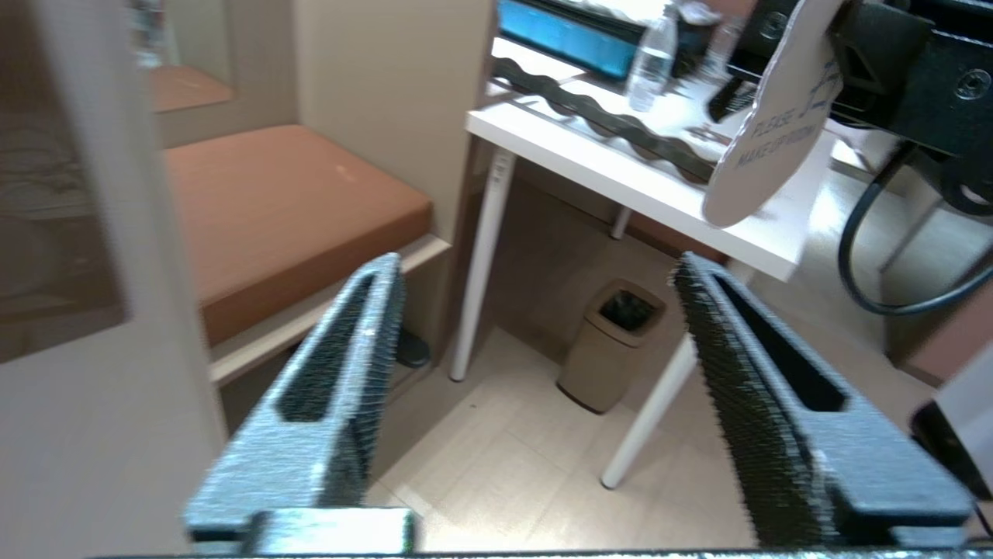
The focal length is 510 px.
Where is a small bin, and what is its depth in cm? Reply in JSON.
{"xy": [612, 342], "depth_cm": 121.8}
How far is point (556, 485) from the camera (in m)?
1.178
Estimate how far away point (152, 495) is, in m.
0.335
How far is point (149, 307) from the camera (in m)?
0.265
